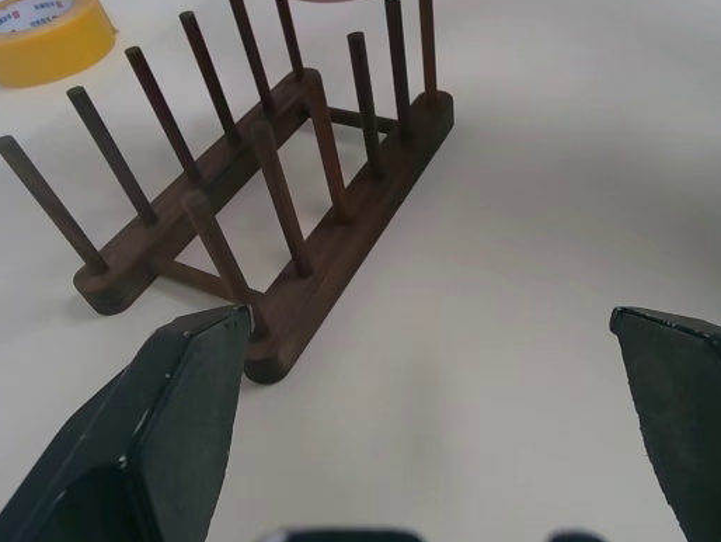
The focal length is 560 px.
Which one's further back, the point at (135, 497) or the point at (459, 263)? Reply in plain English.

When the point at (135, 497) and the point at (459, 263) are compared by camera distance, the farther is the point at (459, 263).

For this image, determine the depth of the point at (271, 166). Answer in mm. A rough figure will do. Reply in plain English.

Along the camera's viewing axis, the point at (271, 166) is 207mm out.

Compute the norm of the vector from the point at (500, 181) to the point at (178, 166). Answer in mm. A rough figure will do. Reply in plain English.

The segment joining the point at (500, 181) and the point at (178, 166) has a length of 191mm.

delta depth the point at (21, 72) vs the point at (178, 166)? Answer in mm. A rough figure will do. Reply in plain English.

The additional distance from the camera to the point at (21, 72), beyond the point at (178, 166), is 98mm.

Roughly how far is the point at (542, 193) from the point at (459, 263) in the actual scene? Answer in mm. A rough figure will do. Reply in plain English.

The real-world distance between the point at (542, 193) and the point at (459, 263) is approximately 62mm.

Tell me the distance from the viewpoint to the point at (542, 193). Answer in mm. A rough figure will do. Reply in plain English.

The point at (542, 193) is at a depth of 280mm.

